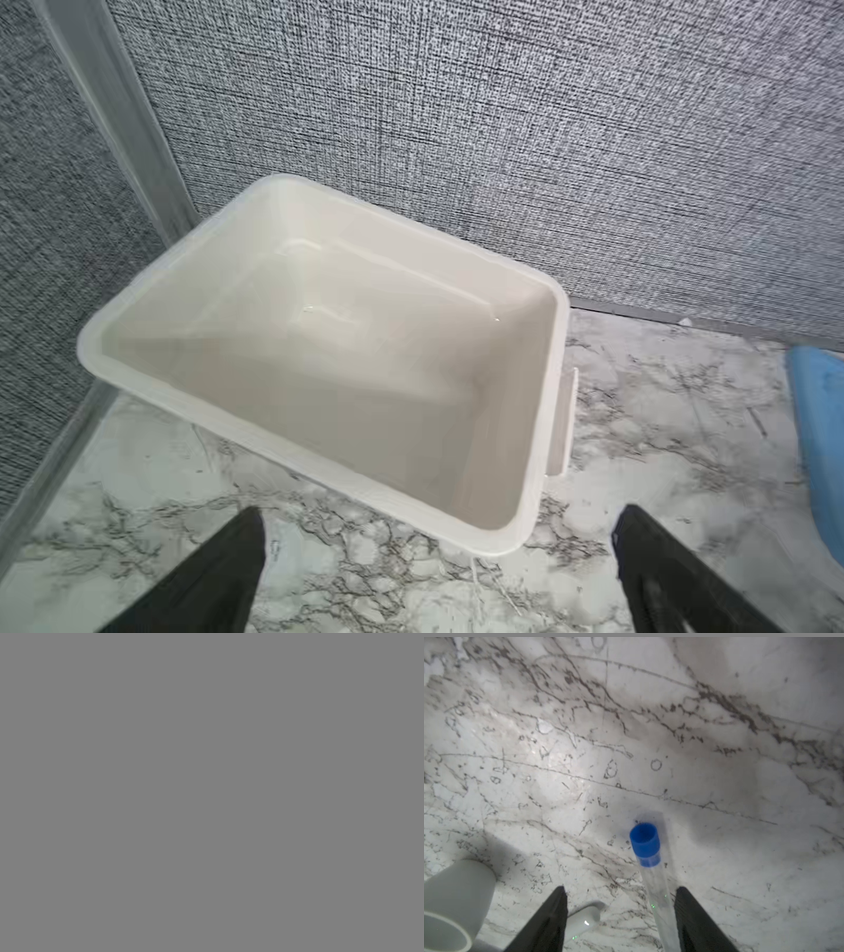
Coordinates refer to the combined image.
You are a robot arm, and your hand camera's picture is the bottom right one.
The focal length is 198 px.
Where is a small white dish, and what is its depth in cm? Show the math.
Location: (439, 906)
Endpoints: (425, 881), (474, 939)
Span in the image = sqrt((474 - 425)**2 + (939 - 881)**2) = 76 px
Actual span ~ 4.2 cm
Depth = focal length * actual span / span in the image = 198 * 4.2 / 76 = 10.9 cm
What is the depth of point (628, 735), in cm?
9.1
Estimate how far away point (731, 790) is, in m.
0.100
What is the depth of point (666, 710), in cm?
8.5
